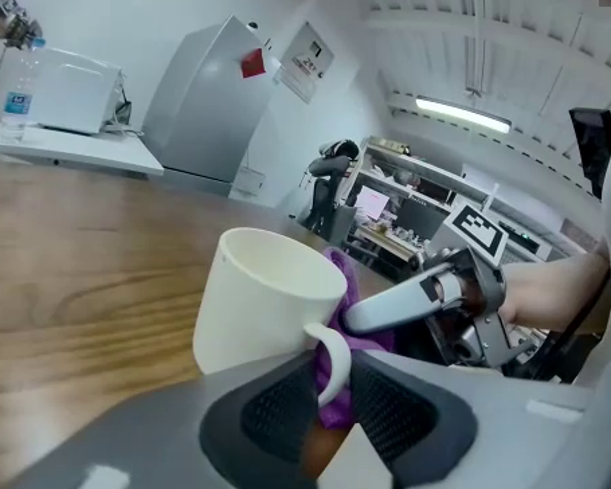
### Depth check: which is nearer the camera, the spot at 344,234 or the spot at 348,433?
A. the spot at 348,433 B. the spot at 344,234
A

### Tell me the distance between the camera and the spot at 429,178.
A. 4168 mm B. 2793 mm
B

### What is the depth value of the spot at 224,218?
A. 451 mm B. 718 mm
A

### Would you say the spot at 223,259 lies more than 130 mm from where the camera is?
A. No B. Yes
A

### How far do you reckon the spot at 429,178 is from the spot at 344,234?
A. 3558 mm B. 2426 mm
B

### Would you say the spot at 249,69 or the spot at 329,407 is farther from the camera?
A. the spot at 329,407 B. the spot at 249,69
B

